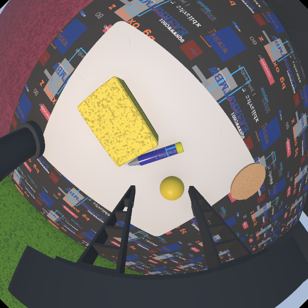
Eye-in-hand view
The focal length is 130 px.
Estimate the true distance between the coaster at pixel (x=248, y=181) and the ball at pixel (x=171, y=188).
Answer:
~18.2 cm
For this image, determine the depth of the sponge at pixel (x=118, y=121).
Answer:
~16.1 cm
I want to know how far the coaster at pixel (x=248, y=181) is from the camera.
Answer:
~23.4 cm
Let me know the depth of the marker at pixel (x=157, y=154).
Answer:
~20.2 cm
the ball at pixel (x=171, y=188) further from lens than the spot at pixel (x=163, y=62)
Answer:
yes
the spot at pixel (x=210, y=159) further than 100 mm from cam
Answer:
yes
